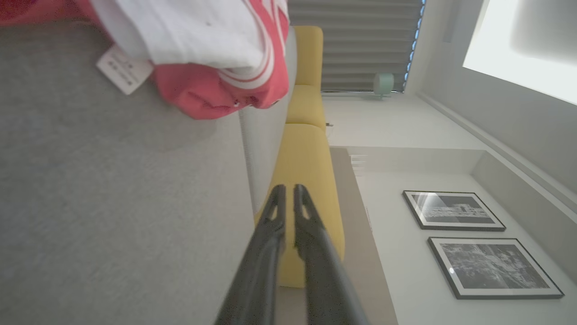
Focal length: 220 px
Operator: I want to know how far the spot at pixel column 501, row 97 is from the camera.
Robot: about 209.5 centimetres
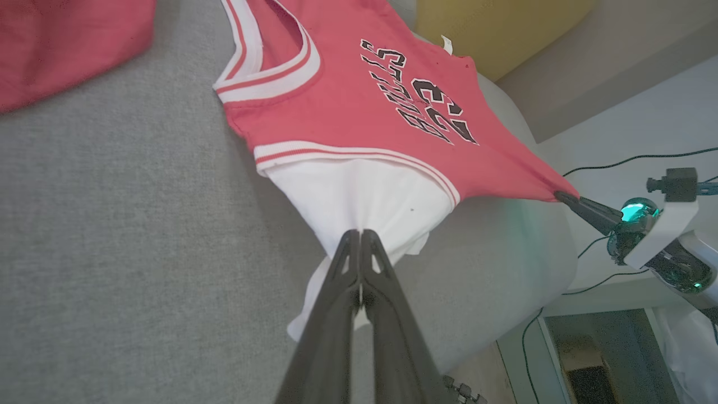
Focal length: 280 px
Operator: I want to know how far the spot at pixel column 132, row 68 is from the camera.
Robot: about 16.0 centimetres
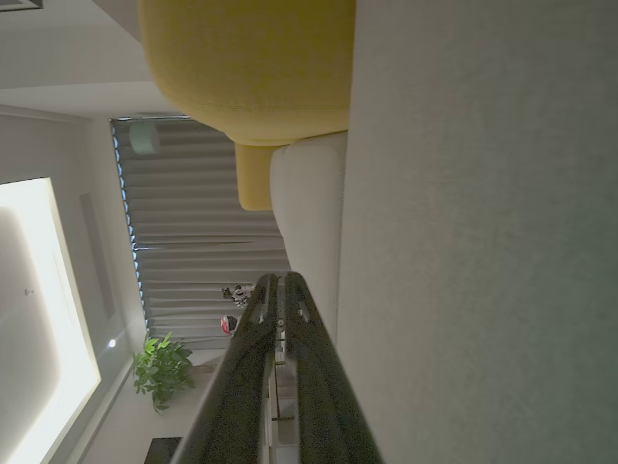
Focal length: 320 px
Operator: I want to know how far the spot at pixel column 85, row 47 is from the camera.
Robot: about 156.7 centimetres
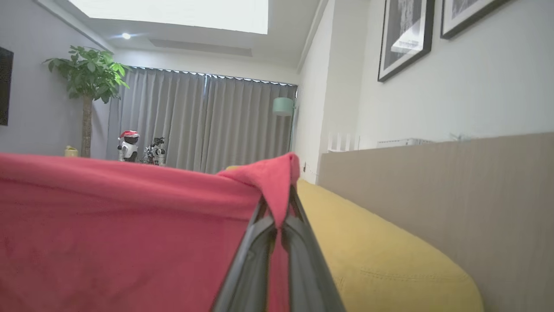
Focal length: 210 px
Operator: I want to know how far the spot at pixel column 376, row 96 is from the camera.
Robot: about 139.8 centimetres
